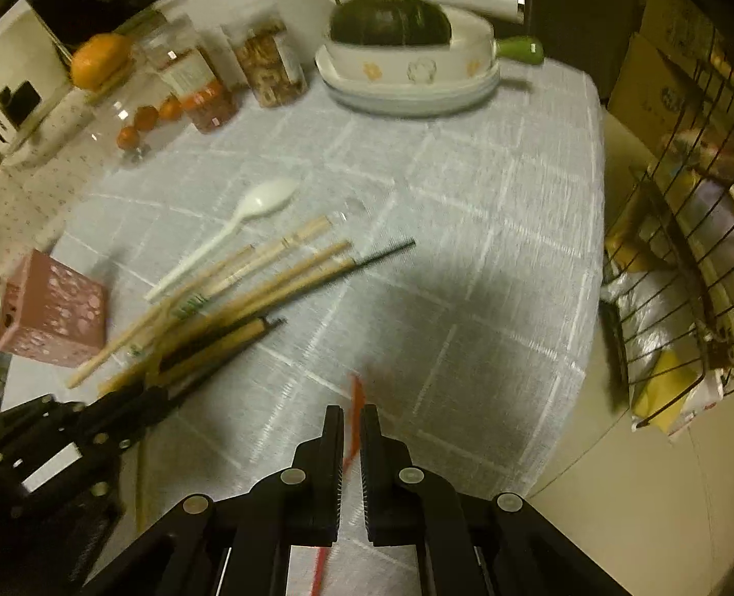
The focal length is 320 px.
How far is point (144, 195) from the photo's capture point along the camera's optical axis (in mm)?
275

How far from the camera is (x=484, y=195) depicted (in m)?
0.207

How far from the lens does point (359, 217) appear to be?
214mm

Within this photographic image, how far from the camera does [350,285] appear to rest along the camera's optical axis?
19.6 cm

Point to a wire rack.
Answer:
(684, 256)

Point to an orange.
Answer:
(98, 59)

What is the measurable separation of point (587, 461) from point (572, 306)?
35.0 cm

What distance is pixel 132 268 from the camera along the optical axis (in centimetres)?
23.6

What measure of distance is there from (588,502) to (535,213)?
432mm

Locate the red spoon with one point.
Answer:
(356,399)

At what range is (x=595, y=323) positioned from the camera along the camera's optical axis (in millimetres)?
166

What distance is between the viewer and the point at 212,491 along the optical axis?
15.6 cm

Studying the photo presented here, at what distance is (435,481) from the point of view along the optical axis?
0.227ft

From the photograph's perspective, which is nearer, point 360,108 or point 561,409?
point 561,409

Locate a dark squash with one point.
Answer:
(389,22)

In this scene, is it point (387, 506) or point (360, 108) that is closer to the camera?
point (387, 506)

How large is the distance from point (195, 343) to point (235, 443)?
2.91 inches

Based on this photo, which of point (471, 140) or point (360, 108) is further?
point (360, 108)

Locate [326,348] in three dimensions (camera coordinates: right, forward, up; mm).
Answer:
(-24, 183, -29)

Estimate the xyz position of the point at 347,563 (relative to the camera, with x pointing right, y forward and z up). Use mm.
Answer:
(-9, 131, -148)
